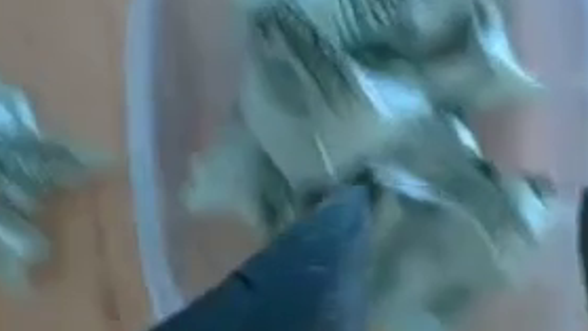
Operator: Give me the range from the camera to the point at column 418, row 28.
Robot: Close to 15.8 cm.
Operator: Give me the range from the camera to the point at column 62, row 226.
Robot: Close to 20.8 cm.
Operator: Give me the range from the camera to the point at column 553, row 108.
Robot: Close to 17.1 cm.
